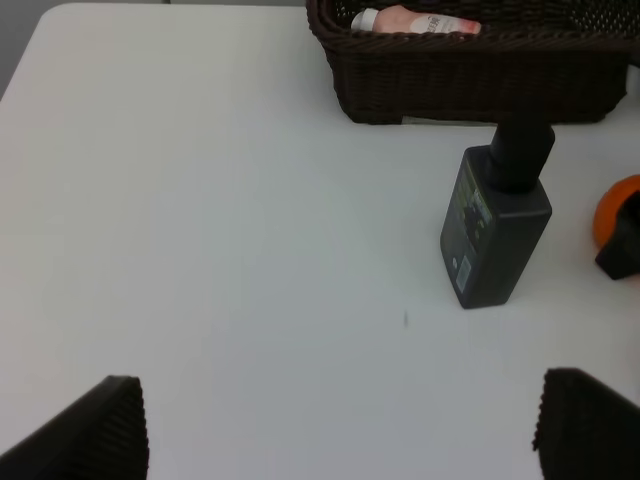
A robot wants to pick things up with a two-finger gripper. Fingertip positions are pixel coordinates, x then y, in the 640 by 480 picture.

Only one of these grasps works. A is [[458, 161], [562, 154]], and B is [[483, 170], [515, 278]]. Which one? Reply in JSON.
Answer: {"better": "A", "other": "finger_hits_object"}

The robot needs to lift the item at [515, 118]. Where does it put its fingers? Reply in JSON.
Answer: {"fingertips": [[451, 155], [577, 174]]}

